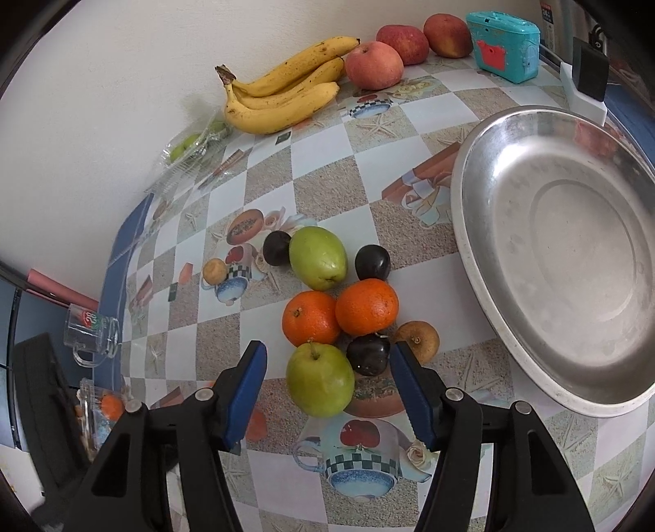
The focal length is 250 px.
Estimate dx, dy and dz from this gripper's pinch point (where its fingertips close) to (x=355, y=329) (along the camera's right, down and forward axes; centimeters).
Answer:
(1.6, -0.9, 1.1)

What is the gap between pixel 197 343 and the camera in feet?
0.769

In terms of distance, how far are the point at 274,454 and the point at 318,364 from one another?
10.4 cm

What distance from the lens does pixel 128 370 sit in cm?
29.8

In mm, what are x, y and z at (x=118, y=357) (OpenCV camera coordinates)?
(-386, 140, 330)

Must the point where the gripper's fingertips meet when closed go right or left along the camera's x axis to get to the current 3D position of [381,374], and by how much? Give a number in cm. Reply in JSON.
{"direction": "right", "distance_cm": 3.5}

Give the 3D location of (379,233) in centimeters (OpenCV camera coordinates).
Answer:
(4.0, -3.6, 18.5)

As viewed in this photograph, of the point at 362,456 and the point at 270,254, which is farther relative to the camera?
the point at 270,254

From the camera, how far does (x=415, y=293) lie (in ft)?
0.524

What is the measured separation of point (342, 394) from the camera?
0.416 feet

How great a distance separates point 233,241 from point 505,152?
0.276 m

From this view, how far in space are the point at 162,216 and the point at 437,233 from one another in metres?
0.457

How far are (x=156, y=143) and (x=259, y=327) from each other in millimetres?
502

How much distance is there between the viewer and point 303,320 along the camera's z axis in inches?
5.94

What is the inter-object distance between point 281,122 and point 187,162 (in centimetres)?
17.2

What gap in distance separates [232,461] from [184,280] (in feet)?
0.718

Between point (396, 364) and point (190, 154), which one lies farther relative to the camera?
point (190, 154)

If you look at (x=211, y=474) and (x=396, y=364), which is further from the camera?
(x=396, y=364)

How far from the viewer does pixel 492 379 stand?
4.67 inches

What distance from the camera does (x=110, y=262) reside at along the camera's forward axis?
0.512m

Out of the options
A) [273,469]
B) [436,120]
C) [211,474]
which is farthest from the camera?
[436,120]

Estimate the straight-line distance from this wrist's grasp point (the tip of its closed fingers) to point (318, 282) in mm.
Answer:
50

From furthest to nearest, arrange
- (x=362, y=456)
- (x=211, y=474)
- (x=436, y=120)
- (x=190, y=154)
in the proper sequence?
(x=190, y=154)
(x=436, y=120)
(x=362, y=456)
(x=211, y=474)

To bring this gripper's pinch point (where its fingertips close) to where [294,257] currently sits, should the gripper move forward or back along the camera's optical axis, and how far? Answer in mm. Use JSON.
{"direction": "forward", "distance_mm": 39}

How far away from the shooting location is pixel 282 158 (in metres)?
0.264

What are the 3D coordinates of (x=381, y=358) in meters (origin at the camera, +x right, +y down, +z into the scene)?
(0.033, 0.045, 0.142)

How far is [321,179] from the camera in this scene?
0.226 meters
